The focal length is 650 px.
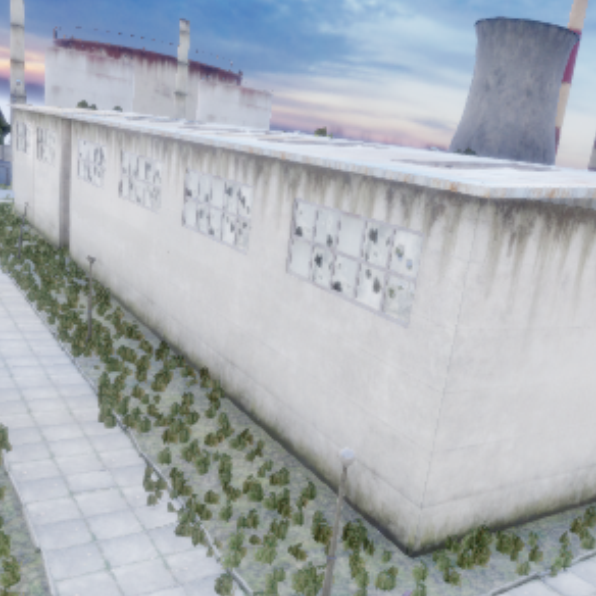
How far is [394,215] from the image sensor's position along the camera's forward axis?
1443cm

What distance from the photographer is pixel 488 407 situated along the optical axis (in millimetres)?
13839

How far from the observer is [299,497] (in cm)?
1560

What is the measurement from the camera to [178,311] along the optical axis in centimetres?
2589

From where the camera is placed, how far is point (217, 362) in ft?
74.8

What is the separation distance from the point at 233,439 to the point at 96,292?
17636 millimetres

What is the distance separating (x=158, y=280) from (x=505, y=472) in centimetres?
1737

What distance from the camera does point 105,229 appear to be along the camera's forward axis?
3430 cm

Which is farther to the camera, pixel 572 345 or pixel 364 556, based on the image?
pixel 572 345

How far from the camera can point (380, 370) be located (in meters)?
14.8

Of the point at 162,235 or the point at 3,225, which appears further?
the point at 3,225

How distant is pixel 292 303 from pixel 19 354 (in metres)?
11.3

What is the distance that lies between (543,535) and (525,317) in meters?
5.88

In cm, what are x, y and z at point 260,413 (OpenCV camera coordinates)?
(-105, 360, 2007)

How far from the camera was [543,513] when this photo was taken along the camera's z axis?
16.1 meters

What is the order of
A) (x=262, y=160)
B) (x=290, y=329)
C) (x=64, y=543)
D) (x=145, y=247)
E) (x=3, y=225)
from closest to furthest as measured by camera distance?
1. (x=64, y=543)
2. (x=290, y=329)
3. (x=262, y=160)
4. (x=145, y=247)
5. (x=3, y=225)

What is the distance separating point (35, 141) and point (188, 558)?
41185 mm

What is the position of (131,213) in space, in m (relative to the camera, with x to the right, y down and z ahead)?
(-7.06, -3.54, 30.59)

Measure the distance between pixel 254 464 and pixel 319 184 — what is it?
24.9 feet

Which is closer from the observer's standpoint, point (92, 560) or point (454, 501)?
point (92, 560)

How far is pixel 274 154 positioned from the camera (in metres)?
18.3

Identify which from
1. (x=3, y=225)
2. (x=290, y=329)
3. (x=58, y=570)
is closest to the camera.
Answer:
(x=58, y=570)

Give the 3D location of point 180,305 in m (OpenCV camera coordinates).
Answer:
(-4.26, 0.40, 25.69)
